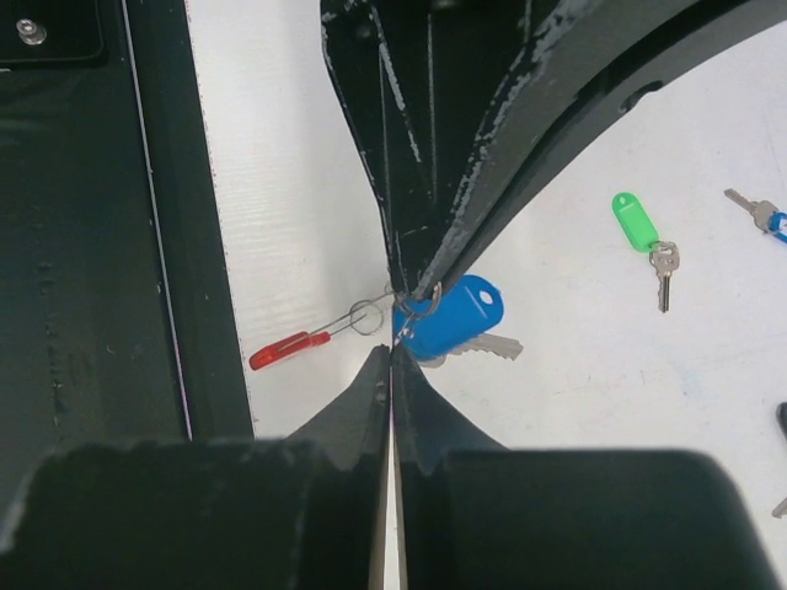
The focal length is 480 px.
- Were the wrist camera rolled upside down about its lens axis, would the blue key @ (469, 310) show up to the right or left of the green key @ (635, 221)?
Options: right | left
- right
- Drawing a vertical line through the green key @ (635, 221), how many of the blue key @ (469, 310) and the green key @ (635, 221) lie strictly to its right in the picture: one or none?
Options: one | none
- none
